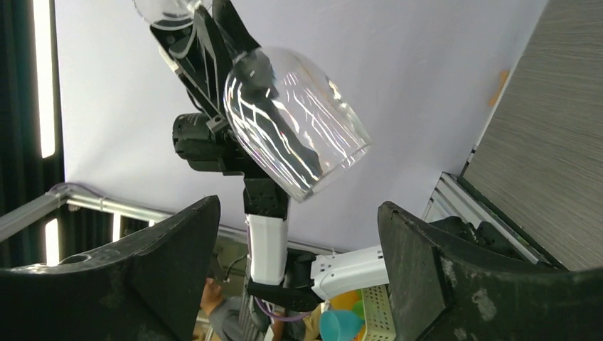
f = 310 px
(1) Give me the depth of the surface at x=401, y=305. Measure in m. Just the number.
Solution: 0.115
(2) What's the camera depth reading for the surface at x=585, y=182 (m)? Just the number.
Solution: 0.396
(3) I'd like the distance from the camera to the surface at x=484, y=216. Measure in m. Just the number.
Solution: 0.564
(4) If I'm looking through this camera, how far away is the surface at x=25, y=37 (m)? Just the number.
Solution: 1.686
(5) depth of the surface at x=402, y=274
Measure in m. Just the number.
Solution: 0.115
(6) Where along the depth axis is the surface at x=422, y=49, counting from the camera (m)? Just the number.
Solution: 0.653
(7) how far is the surface at x=401, y=305 from the surface at x=25, y=37 in real life
Measure in m. Just the number.
Solution: 2.357
(8) Depth to the surface at x=333, y=209, please. Measure in m. Just the number.
Solution: 0.795
